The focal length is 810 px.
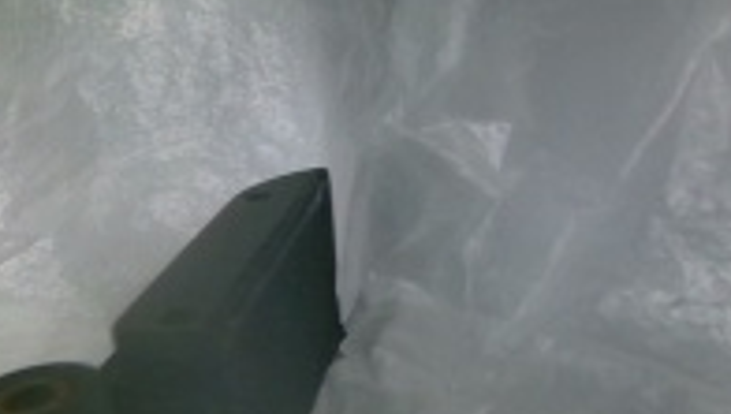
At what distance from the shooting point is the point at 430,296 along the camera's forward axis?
137 millimetres

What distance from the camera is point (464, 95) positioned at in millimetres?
152

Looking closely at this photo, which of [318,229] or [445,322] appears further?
[445,322]

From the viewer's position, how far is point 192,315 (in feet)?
0.243

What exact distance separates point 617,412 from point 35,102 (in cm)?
12.8

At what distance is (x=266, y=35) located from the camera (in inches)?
6.64

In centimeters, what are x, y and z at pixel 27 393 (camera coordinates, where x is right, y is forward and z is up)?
(-2.6, 7.1, -1.5)

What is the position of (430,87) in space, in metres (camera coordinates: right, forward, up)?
(0.013, 0.154, 0.023)

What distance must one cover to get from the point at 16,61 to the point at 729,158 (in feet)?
0.462

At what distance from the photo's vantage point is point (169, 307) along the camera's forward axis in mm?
75

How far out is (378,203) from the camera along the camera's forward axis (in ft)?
0.493

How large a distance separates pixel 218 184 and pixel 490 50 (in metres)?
0.057

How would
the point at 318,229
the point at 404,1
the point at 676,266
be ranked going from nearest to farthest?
the point at 318,229 → the point at 676,266 → the point at 404,1

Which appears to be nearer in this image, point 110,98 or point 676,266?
point 676,266

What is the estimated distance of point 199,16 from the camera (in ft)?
0.567

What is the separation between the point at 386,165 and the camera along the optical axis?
0.151 m

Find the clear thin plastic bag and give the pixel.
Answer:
(576, 285)
